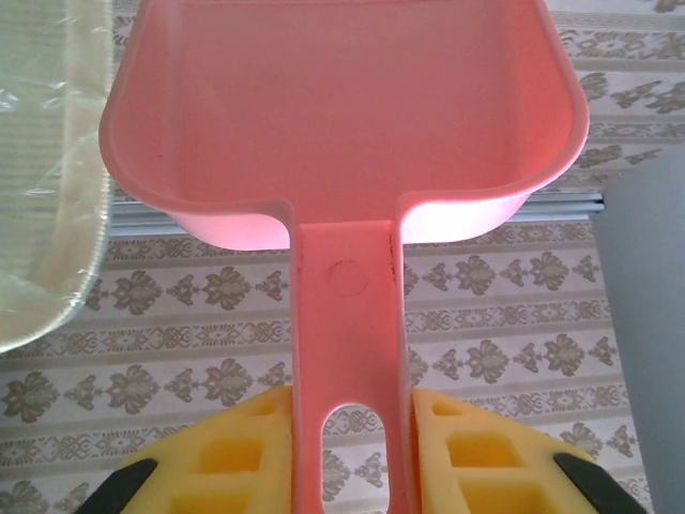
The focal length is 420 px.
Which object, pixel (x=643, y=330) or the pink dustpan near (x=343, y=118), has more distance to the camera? Pixel (x=643, y=330)
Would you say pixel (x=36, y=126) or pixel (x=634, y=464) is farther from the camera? Pixel (x=634, y=464)
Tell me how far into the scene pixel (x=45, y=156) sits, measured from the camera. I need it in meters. 0.197 m
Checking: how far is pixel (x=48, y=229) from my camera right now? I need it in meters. 0.189 m
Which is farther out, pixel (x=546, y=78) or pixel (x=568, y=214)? Pixel (x=568, y=214)
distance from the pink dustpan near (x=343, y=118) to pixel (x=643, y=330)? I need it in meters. 0.760 m
